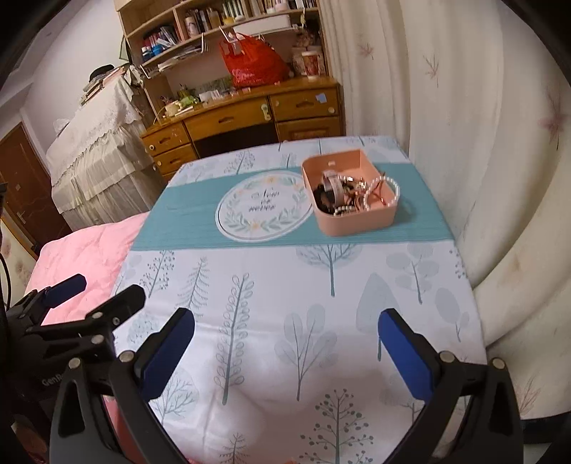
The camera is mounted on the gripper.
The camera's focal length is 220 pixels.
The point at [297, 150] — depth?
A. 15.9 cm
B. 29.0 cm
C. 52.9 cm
C

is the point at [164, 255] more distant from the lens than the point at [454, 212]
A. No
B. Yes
B

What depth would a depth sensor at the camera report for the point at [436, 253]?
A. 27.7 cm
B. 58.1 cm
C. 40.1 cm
A

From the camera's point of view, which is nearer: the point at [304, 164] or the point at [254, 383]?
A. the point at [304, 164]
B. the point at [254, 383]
B

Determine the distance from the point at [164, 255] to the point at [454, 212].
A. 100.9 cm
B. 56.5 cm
B

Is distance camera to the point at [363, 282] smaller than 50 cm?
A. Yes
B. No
A

